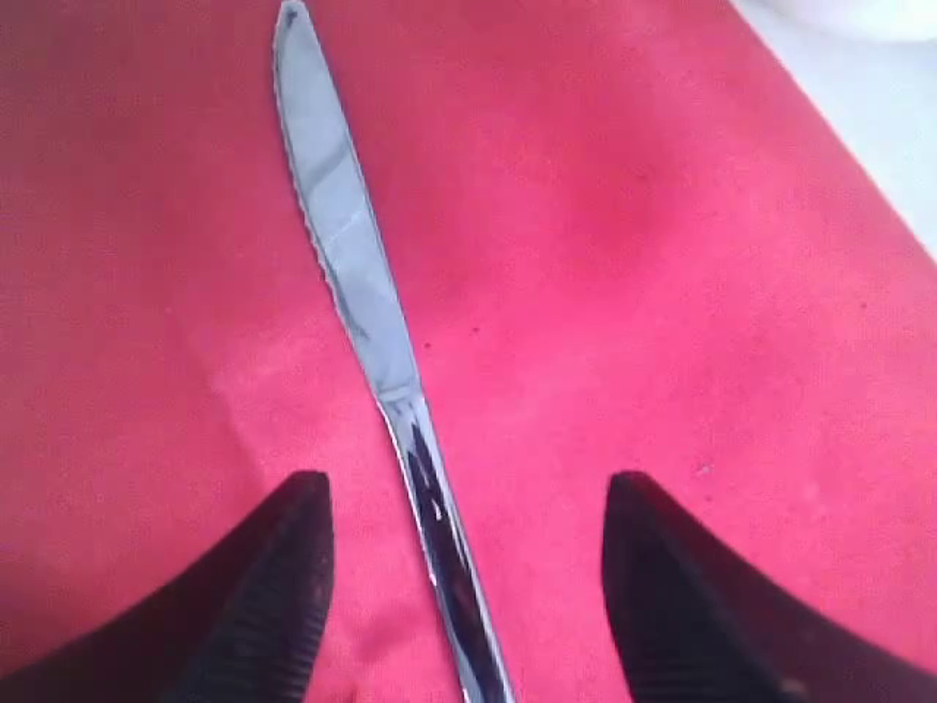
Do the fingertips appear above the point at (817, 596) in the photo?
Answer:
yes
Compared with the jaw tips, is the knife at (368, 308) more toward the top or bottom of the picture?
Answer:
top
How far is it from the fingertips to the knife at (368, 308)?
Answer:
6.4 centimetres
